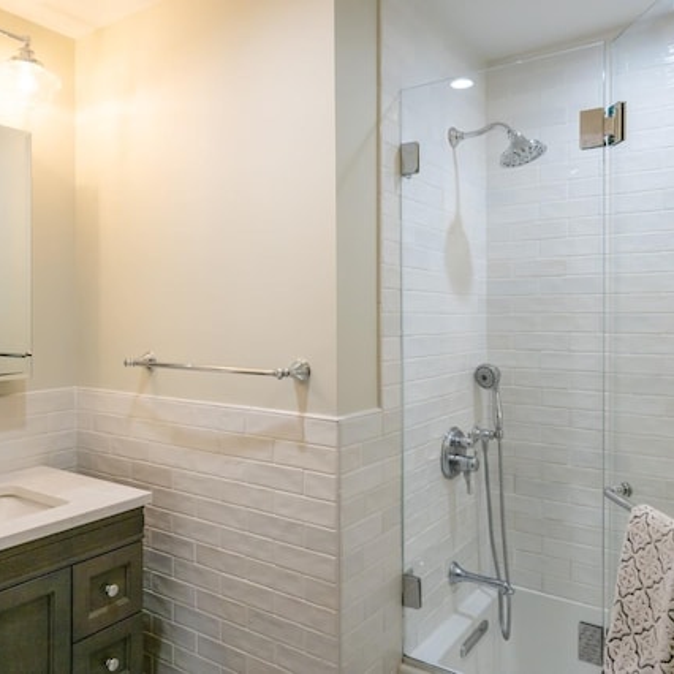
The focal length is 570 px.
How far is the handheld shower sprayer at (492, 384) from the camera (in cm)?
228.1
